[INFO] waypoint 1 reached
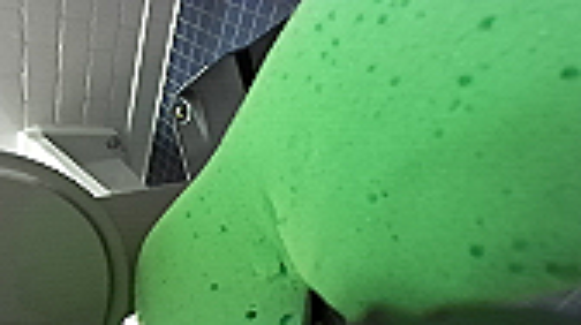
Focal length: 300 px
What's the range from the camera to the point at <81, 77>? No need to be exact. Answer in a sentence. The camera depth at the point at <81, 77> is 40 in.
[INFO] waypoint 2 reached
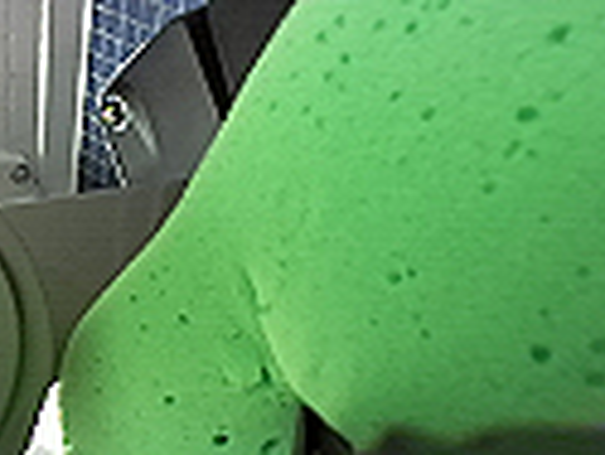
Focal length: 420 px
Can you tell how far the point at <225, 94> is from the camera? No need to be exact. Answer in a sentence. From where the picture was taken, the point at <225, 94> is about 22 in away.
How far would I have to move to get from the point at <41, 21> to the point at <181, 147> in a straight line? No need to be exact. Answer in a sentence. In the real scene, the point at <41, 21> and the point at <181, 147> are separated by 30 in, point to point.
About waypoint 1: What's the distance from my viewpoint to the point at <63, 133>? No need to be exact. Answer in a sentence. The point at <63, 133> lies at roughly 39 in from the camera.
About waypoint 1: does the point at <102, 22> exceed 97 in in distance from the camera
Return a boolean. false
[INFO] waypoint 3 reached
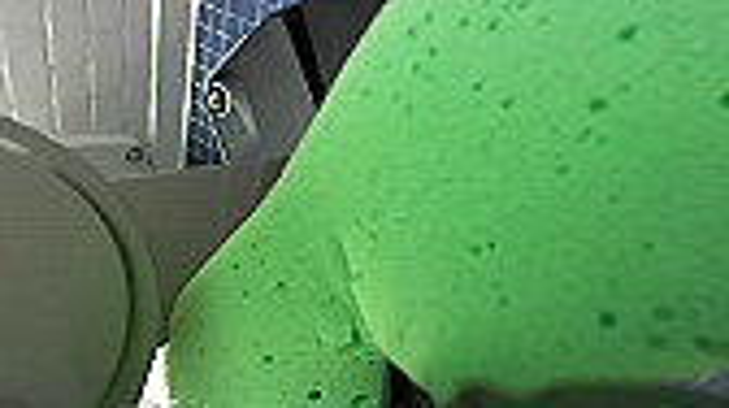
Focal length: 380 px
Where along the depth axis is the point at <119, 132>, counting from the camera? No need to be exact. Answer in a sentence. The range from the camera to the point at <119, 132> is 44 in.
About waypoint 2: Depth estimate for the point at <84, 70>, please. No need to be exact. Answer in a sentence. The point at <84, 70> is at a depth of 39 in.
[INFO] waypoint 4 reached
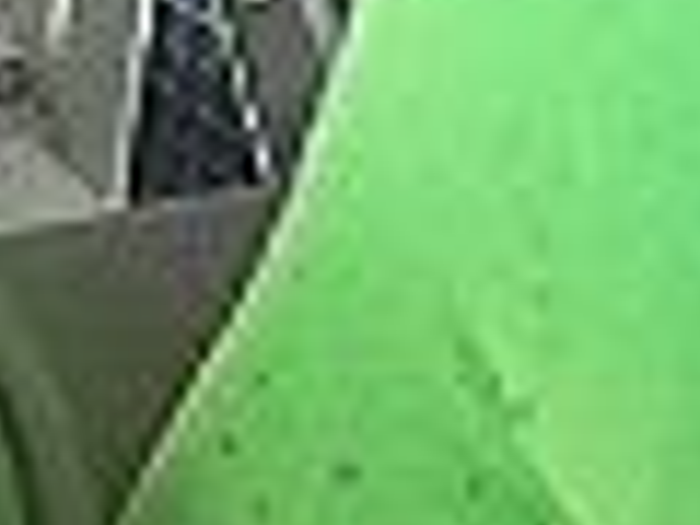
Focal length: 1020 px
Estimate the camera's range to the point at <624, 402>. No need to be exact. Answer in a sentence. The point at <624, 402> appears at a camera distance of 3 in.
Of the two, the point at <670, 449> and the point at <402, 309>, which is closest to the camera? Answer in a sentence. Between the point at <402, 309> and the point at <670, 449>, the nearer to the camera turns out to be the point at <670, 449>.
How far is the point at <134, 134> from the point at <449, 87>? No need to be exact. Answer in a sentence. The 3D distance between the point at <134, 134> and the point at <449, 87> comes to 49 in.
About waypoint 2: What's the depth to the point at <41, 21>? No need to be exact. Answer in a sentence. The distance from the camera to the point at <41, 21> is 39 in.
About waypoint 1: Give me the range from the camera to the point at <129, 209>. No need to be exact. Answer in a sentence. Relative to the camera, the point at <129, 209> sits at a depth of 7 in.
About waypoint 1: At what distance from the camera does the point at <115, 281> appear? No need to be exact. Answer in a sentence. Looking through the camera, the point at <115, 281> is about 6 in away.
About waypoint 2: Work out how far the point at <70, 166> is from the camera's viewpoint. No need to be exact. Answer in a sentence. The range from the camera to the point at <70, 166> is 45 in.
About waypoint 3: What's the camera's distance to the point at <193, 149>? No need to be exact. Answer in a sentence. The distance between the lens and the point at <193, 149> is 45 in.
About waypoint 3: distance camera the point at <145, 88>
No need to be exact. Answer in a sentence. The distance from the camera to the point at <145, 88> is 44 in.
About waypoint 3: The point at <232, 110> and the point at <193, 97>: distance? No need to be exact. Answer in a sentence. As the crow flies, the point at <232, 110> to the point at <193, 97> is 21 in.
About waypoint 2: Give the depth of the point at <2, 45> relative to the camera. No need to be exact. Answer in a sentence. The z-distance from the camera to the point at <2, 45> is 38 in.
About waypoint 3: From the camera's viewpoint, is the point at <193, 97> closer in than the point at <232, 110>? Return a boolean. false
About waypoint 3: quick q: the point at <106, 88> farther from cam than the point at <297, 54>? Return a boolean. true
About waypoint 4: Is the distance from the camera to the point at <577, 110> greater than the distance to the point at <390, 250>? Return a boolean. false
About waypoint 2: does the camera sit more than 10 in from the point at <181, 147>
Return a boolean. true
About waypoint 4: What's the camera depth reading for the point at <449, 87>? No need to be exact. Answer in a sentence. The camera is separated from the point at <449, 87> by 3 in.
